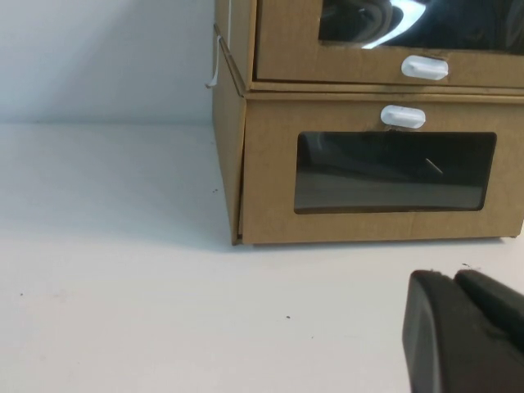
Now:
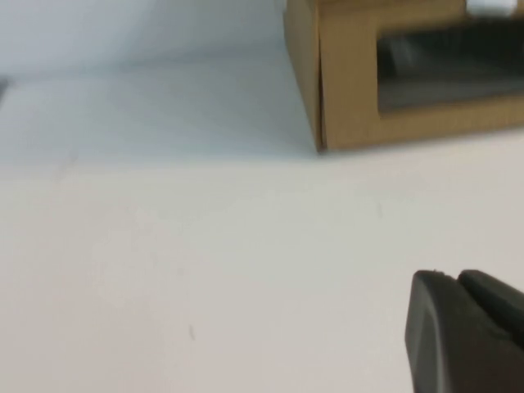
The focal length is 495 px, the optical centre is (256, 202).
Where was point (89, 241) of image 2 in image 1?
out of view
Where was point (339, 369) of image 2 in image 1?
out of view
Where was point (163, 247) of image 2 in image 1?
[55, 345]
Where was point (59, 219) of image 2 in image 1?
out of view
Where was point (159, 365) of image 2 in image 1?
out of view
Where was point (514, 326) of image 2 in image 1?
on the gripper
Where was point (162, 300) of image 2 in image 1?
out of view
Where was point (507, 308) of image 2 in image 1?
on the gripper
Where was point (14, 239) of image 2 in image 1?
out of view
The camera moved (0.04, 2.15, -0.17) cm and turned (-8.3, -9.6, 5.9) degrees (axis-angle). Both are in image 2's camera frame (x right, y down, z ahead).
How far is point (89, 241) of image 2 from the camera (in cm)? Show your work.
Same point in image 1: out of view, so can't triangulate
Depth by eye ≈ 37.6 cm
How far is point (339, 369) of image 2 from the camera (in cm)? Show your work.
Same point in image 1: out of view, so can't triangulate
Depth by eye ≈ 26.2 cm
